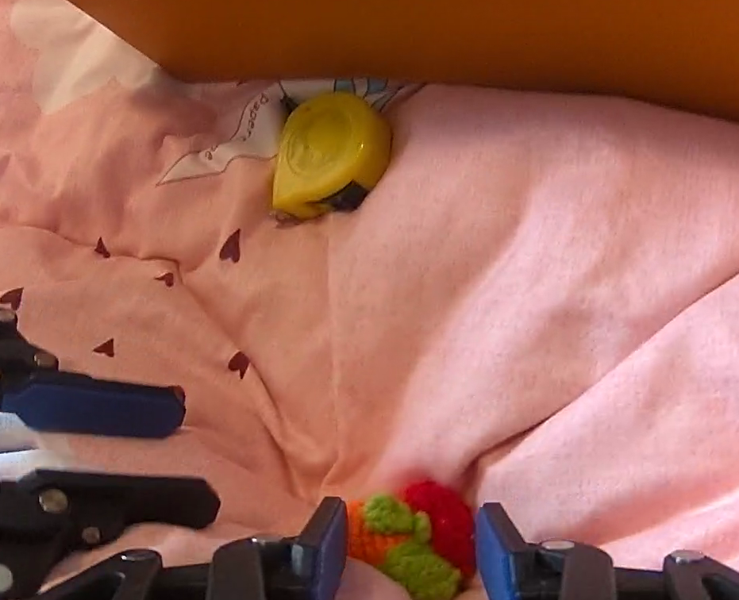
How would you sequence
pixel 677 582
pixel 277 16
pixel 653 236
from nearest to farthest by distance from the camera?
pixel 677 582, pixel 653 236, pixel 277 16

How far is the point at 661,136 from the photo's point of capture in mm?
179

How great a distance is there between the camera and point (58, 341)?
0.212 meters

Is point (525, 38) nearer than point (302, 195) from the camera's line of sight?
Yes

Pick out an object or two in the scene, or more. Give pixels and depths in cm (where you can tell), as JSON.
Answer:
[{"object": "pink bedspread", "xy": [660, 333], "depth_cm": 14.9}, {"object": "small crocheted toy", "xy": [413, 546]}, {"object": "yellow tape measure", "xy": [332, 157], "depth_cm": 23.8}]

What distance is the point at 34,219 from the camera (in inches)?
10.27

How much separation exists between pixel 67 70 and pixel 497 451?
0.976 feet

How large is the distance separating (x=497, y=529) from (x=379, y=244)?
5.07 inches

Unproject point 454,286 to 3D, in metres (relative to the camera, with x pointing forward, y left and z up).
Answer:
(0.197, -0.028, 0.005)

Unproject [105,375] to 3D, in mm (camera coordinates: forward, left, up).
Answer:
(211, 101, -26)

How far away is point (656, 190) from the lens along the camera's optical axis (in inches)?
6.64

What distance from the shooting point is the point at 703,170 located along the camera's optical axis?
0.166m

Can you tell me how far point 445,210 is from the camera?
204 millimetres

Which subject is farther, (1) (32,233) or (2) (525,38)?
(1) (32,233)

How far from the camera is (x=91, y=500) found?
0.125 m

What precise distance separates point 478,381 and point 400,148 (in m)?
0.106

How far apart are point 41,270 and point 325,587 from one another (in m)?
0.216

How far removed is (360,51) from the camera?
23.1 cm
